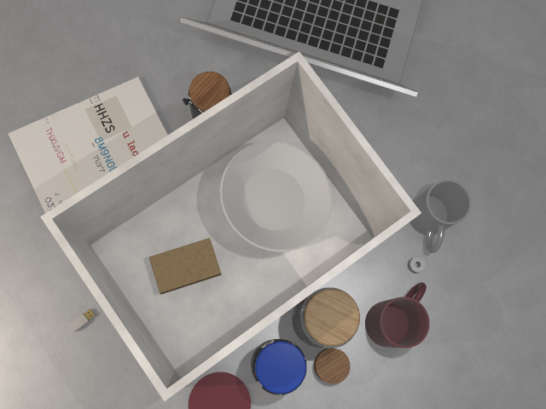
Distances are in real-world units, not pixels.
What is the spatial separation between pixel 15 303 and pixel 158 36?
0.473 m

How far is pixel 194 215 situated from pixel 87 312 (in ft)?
0.698

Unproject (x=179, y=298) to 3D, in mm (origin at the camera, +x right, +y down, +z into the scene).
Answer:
(-140, 141, 972)

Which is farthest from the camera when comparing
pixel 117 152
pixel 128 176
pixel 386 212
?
pixel 117 152

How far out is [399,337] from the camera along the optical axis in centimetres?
98.0

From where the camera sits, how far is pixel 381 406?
961 millimetres

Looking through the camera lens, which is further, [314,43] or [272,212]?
[314,43]

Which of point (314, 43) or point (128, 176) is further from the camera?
point (314, 43)

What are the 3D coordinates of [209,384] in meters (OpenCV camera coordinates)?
(-0.093, 0.264, 0.948)

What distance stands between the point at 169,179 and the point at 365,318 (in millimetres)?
364

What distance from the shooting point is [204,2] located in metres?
1.077

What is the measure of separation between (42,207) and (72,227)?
171 mm

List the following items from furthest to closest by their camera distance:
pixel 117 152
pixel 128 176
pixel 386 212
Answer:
pixel 117 152, pixel 386 212, pixel 128 176

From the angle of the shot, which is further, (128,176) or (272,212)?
(272,212)

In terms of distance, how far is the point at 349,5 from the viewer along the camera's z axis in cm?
108.0

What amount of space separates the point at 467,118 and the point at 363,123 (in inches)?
7.01

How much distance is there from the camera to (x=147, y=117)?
3.346ft

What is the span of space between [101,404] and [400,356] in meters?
0.446

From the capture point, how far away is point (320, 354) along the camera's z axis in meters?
0.948

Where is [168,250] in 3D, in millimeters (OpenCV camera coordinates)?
(-154, 69, 958)

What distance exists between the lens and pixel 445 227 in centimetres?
95.4

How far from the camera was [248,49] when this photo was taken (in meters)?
1.065

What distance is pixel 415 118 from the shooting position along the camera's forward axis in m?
1.060
